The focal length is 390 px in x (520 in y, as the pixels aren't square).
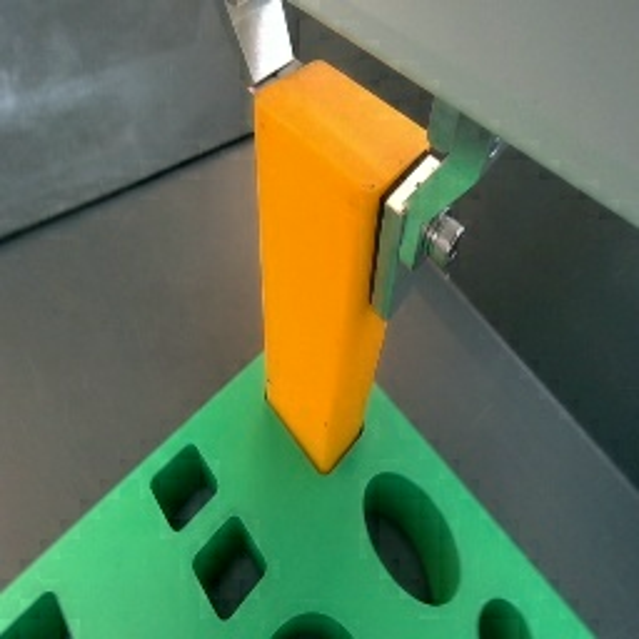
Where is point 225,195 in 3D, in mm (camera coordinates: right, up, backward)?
(-85, 91, -383)

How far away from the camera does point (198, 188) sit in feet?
1.259

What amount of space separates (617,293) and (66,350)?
388 mm

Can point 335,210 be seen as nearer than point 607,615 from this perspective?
Yes

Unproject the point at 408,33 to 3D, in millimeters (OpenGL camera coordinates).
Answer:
(20, 44, -79)

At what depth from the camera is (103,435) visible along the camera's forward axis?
0.258 m

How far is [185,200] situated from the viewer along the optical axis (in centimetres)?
37.4

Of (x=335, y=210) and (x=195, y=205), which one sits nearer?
(x=335, y=210)

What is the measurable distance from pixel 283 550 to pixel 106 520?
0.087m

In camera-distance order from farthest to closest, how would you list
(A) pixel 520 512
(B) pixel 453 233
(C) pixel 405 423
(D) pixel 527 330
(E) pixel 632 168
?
1. (D) pixel 527 330
2. (A) pixel 520 512
3. (C) pixel 405 423
4. (B) pixel 453 233
5. (E) pixel 632 168

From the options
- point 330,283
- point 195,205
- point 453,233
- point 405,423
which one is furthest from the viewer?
point 195,205

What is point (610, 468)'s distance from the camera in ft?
0.911

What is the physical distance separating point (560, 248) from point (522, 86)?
253 millimetres

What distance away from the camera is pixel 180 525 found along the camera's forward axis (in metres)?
0.229

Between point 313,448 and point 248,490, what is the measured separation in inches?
1.47

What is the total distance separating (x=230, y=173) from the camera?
0.399 m

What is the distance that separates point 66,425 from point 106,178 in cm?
18.8

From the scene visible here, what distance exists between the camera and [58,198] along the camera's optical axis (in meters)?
0.348

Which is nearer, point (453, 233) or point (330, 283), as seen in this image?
point (453, 233)

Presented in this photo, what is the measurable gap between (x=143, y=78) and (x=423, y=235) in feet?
1.209

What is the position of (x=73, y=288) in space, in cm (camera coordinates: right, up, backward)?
(-19.4, 1.9, -31.4)

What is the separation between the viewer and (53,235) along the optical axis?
1.113 feet

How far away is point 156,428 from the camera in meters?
0.264
